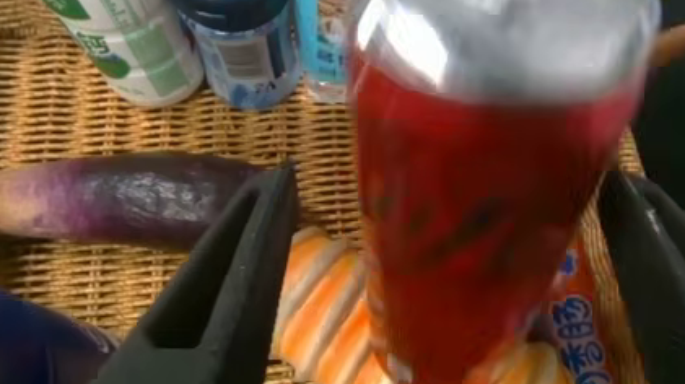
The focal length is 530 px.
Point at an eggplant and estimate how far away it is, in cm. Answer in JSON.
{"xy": [143, 197], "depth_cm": 22.3}
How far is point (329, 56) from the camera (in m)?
0.247
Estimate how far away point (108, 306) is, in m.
0.243
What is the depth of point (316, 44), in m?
0.242
